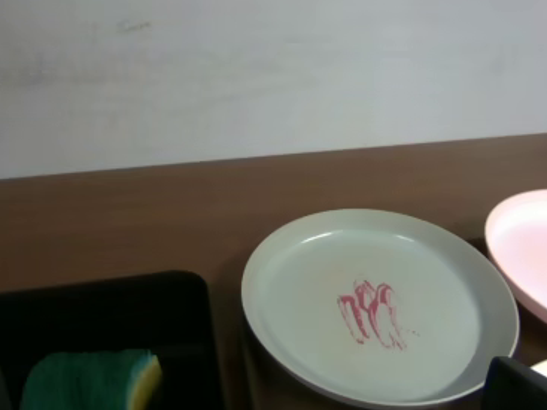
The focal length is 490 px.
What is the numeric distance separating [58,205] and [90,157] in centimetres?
8.7

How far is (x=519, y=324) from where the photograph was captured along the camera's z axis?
353 millimetres

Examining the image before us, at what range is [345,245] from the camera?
1.360 feet

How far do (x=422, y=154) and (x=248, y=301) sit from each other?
377 mm

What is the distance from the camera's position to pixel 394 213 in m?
0.423

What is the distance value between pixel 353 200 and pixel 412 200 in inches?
2.40

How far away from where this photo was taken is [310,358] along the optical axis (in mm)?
324

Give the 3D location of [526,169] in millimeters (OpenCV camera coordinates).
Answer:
(300, -42, 589)

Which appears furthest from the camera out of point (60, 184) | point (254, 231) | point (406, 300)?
point (60, 184)

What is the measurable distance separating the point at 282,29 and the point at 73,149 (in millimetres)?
287

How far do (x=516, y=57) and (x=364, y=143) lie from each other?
21.6 cm

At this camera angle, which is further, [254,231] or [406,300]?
[254,231]

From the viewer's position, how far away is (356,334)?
0.343m

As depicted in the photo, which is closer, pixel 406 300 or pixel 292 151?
pixel 406 300

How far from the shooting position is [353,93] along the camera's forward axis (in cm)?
61.2

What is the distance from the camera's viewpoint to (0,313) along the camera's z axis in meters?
0.322

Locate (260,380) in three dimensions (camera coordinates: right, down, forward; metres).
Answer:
(-0.009, 0.113, 0.308)

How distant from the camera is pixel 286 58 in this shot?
1.888 ft

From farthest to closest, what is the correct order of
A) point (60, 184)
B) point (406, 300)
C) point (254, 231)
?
1. point (60, 184)
2. point (254, 231)
3. point (406, 300)

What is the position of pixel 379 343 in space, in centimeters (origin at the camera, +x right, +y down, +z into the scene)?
(7.3, 9.6, 33.5)

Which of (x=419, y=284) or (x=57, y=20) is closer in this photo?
(x=419, y=284)

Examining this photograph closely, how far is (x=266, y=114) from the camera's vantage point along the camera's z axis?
1.977 ft

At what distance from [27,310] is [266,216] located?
24.3 cm
